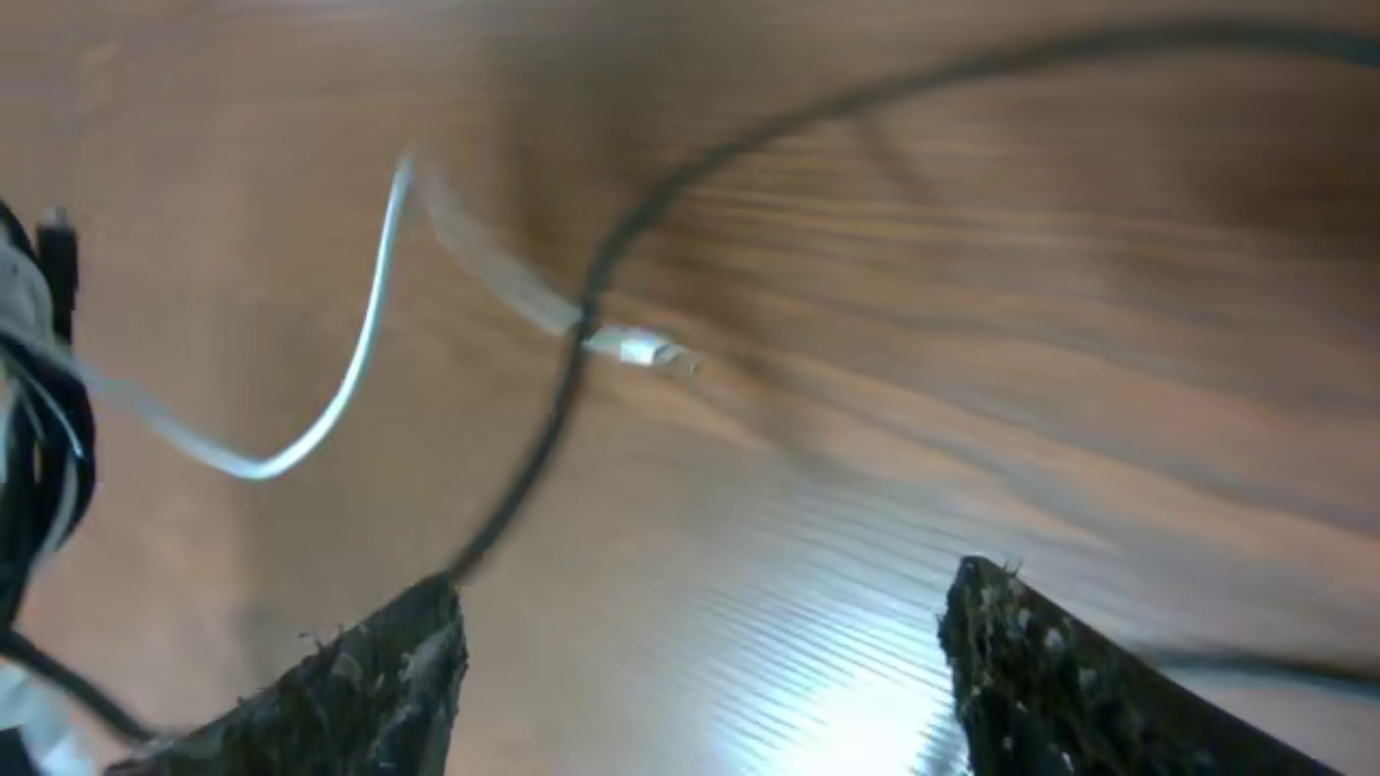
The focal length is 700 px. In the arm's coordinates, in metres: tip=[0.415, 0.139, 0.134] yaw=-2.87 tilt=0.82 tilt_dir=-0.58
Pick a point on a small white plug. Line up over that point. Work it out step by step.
Small white plug: at (637, 343)
Where the gripper would land: (955, 561)
Error right in the picture ~ -0.121 m
Error up in the picture ~ 0.080 m
Picture right, in the arm's axes = (cos(yaw), sin(yaw)) = (cos(-2.87), sin(-2.87)) = (-0.963, -0.268)
Picture up, in the arm's axes = (-sin(yaw), cos(yaw)) = (0.268, -0.963)
Move = error right * picture right + error up * picture up = -0.121 * (-0.963, -0.268) + 0.080 * (0.268, -0.963) = (0.138, -0.045) m
New position = tip + move = (0.415, 0.139) + (0.138, -0.045) = (0.553, 0.094) m
Distance to move = sqrt(0.138**2 + (-0.045)**2) = 0.145 m
Lined up before the move (within 0.02 m)? 0.145 >= 0.02, so no
